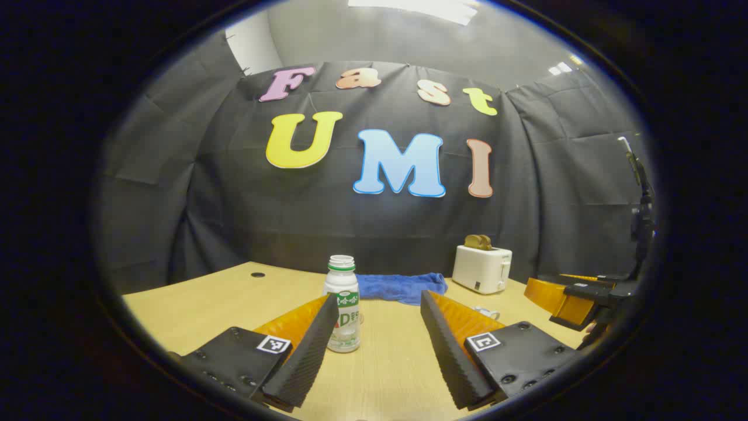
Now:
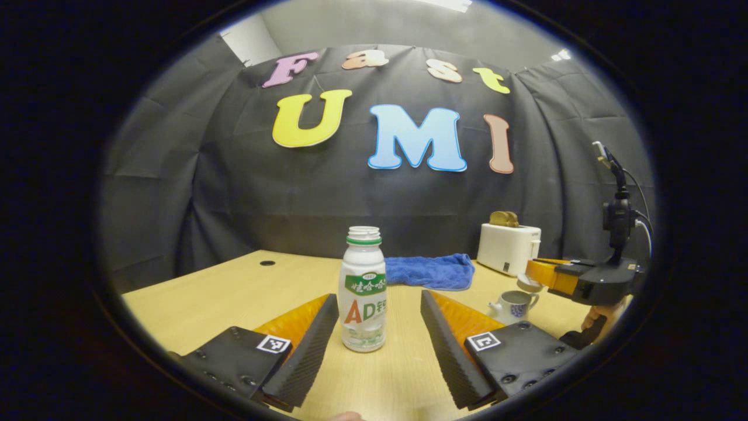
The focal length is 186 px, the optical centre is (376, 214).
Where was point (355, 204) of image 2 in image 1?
[339, 225]
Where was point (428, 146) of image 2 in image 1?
[410, 173]
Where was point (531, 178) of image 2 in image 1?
[509, 201]
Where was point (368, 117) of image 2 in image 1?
[356, 141]
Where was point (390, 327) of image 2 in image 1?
[363, 333]
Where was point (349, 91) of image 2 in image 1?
[340, 114]
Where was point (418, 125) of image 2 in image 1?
[402, 151]
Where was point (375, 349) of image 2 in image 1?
[351, 350]
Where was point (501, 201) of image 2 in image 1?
[477, 224]
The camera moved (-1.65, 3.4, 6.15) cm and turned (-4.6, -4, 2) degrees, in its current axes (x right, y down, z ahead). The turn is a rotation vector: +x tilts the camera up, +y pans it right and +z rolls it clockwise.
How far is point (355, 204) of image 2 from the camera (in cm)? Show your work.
Same point in image 1: (339, 225)
Lens distortion: small
Without the rotation = (339, 225) rotated by (4.6, 4, -2) degrees = (353, 211)
Disparity in y = 211 - 204 = 7 px, too small to triangulate
Estimated depth ≈ 66.8 cm
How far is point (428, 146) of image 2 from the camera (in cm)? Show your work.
Same point in image 1: (410, 173)
Lens distortion: too large to triangulate
Estimated depth ≈ 64.4 cm
